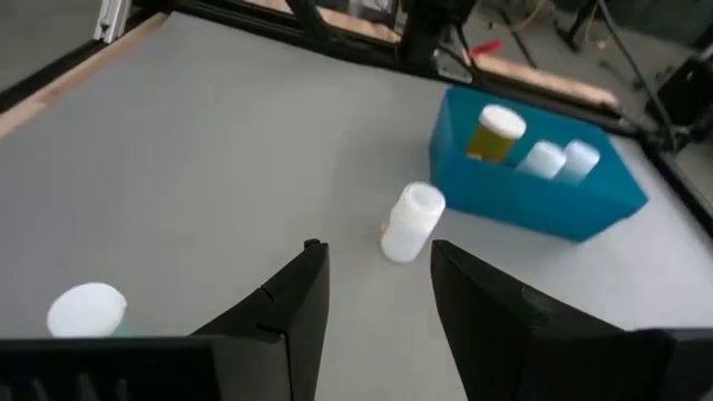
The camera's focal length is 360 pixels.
Operator: For the hand to aim right at the white cap at (85, 315), up or down according to its camera?
Robot: Down
Operator: Measured only along the gripper's pointing direction, how far away from the fingertips is the white cap at (85, 315) (centimetres)?
Robot: ~3.6 cm
Operator: Range to the blue bin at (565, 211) (centimetres)?
Robot: ~34.1 cm
Operator: What's the forward offset of the bottle at (417, 211) from the fingertips along the tool axis (centimetres)?
Robot: ~14.0 cm
Operator: is the gripper right of the white cap at (85, 315)
Answer yes or no.
Robot: Yes
Operator: How much do the fingers need to go left or right to get in line with the blue bin (centimetres)?
Robot: 18.7 cm right
Operator: can u tell if the bottle at (417, 211) is left or right of gripper
Robot: Right
